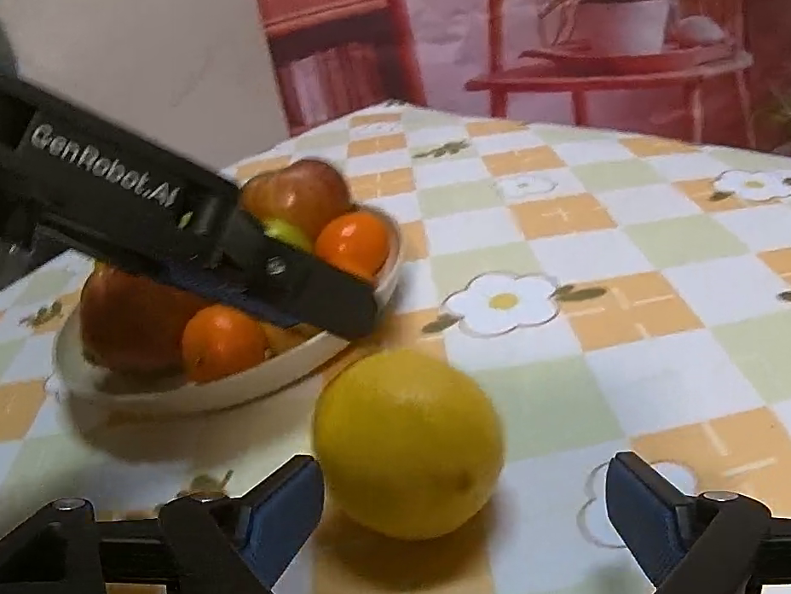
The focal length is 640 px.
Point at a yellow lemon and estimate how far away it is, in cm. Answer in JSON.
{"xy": [410, 445], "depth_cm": 16.6}
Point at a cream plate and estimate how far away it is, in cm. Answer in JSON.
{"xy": [197, 398], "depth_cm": 24.0}
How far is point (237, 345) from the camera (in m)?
0.25
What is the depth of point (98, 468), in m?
0.24
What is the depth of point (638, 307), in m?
0.28
